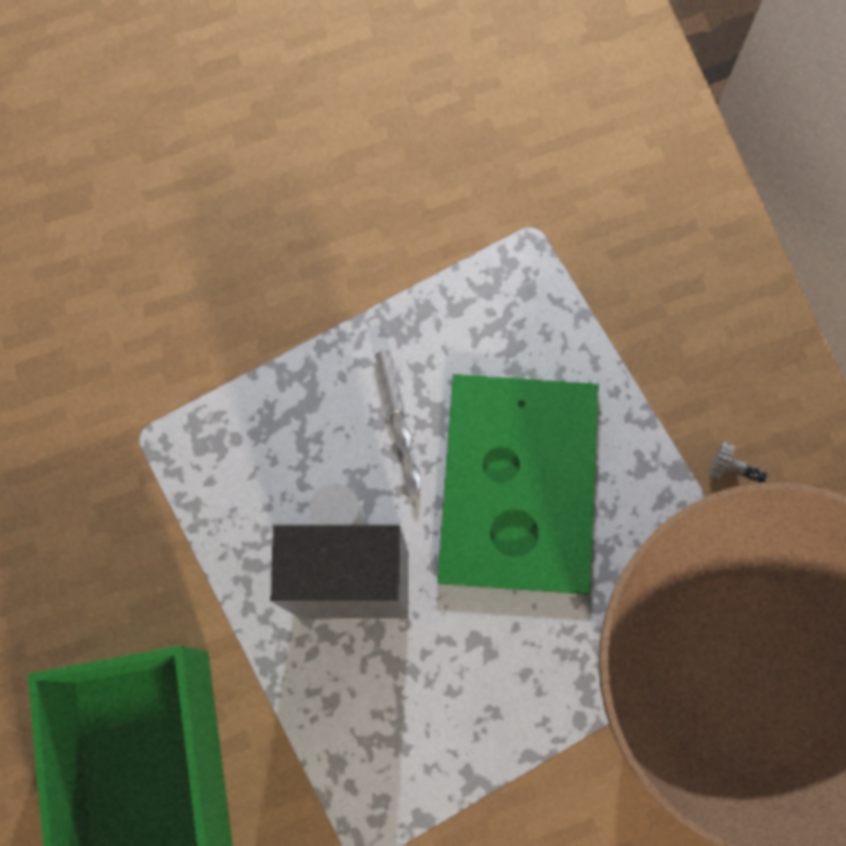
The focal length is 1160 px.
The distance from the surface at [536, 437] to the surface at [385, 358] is 9 centimetres.
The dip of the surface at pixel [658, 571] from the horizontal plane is 61 degrees.
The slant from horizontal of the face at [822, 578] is 55 degrees.
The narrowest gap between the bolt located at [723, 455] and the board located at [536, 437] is 6 centimetres.
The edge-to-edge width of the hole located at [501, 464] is 2 centimetres.
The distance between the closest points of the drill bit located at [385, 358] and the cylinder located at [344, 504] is 3 centimetres.
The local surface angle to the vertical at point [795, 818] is 25 degrees.
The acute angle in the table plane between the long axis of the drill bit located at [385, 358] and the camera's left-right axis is 77 degrees.
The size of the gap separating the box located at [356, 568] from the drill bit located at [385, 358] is 3 centimetres.
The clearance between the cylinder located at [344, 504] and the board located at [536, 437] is 4 centimetres.
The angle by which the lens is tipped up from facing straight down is 14 degrees.
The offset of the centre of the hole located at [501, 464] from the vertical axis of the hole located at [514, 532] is 4 centimetres.
